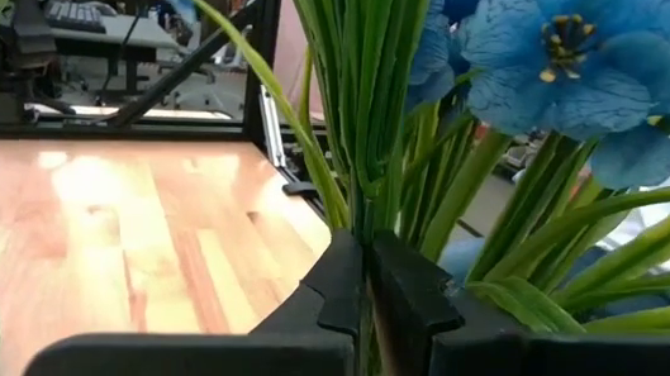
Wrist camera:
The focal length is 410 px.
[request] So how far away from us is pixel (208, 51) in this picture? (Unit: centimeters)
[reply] ~65.8 cm
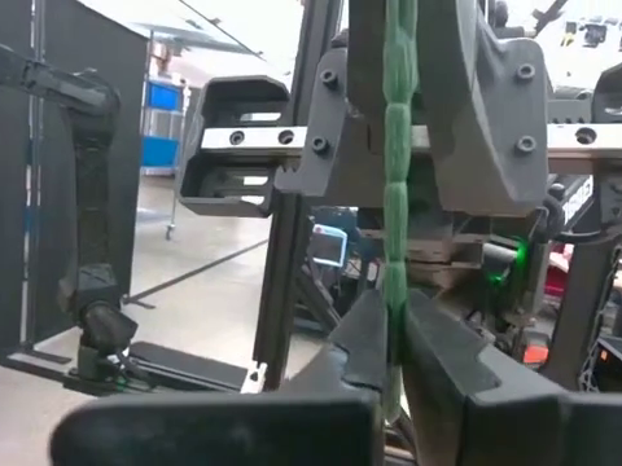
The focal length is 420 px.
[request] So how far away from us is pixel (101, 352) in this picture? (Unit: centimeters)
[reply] ~58.7 cm
